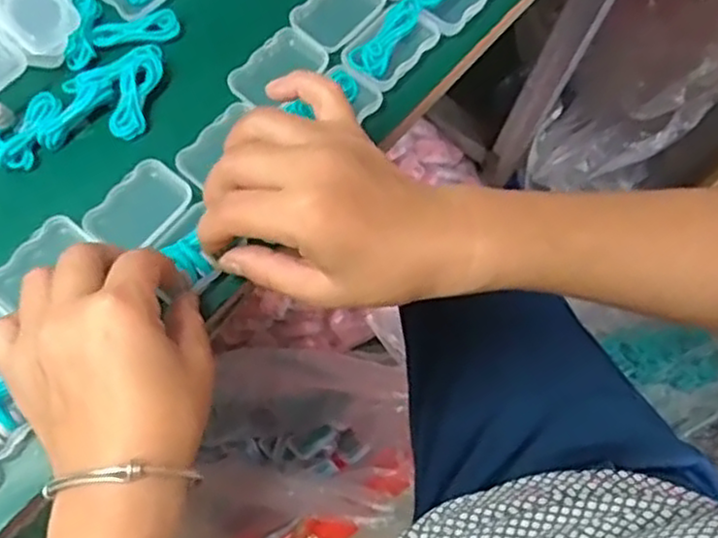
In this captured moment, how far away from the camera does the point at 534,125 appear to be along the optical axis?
3.456 feet

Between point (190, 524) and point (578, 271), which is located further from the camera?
point (190, 524)

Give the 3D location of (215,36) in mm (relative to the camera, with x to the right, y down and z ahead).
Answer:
(-86, -139, 428)

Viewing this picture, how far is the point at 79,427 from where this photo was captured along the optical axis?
0.267 meters

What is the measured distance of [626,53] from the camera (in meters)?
1.088

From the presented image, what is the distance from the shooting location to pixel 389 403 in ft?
2.208

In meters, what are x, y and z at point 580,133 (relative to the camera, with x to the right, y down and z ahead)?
(0.323, -0.198, 1.101)

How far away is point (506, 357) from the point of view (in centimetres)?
52.6

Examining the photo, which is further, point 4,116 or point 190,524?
point 190,524

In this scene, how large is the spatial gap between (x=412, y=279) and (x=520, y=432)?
0.242m

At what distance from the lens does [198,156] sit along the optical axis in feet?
1.276

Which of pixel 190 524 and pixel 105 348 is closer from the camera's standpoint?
pixel 105 348

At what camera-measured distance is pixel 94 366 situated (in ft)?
0.881

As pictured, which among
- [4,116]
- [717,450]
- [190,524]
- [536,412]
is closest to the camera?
[4,116]

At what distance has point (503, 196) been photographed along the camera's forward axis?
353 millimetres

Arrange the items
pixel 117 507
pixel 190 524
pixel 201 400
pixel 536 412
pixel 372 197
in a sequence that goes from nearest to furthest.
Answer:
pixel 117 507 → pixel 201 400 → pixel 372 197 → pixel 536 412 → pixel 190 524

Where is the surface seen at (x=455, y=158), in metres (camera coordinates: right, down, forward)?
(0.150, -0.174, 1.166)

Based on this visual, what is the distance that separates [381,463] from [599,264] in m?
0.316

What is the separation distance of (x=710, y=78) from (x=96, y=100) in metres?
0.813

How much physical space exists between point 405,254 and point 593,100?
0.896 meters

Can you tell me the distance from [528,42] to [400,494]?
3.279ft

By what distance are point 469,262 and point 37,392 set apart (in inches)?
7.57

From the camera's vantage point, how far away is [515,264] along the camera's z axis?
0.334 meters
